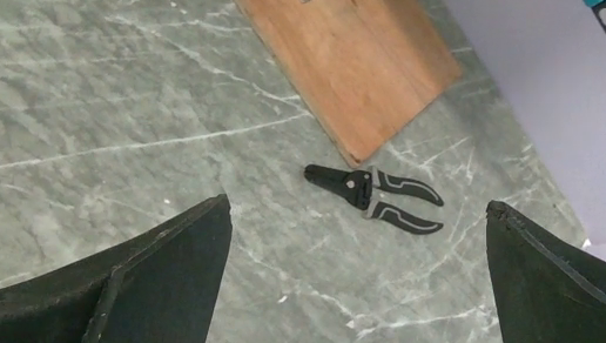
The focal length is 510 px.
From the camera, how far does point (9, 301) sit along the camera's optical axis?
0.280 ft

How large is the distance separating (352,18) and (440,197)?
0.226m

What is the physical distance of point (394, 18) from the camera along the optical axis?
0.590m

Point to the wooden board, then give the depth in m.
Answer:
(338, 33), 0.543 m

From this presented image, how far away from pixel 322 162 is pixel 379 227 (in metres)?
0.091

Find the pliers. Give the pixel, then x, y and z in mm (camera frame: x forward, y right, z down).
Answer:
(358,187), at (517, 58, 16)

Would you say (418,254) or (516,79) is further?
(516,79)

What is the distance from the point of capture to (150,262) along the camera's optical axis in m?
0.104

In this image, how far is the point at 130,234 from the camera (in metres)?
0.413

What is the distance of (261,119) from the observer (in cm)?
48.8

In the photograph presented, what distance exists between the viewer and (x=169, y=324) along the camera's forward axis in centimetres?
11.3

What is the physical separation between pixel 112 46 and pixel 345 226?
26.1 centimetres

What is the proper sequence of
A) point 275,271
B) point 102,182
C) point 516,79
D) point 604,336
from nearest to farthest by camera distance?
point 604,336 < point 102,182 < point 275,271 < point 516,79

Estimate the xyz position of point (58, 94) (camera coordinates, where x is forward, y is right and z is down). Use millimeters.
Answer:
(411, -183, -59)

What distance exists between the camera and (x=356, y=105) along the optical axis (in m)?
0.534

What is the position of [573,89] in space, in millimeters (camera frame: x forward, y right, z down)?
(604, 345, -104)

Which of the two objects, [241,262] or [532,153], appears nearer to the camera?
[241,262]

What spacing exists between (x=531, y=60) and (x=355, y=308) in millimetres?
392

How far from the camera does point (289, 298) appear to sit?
1.510 feet
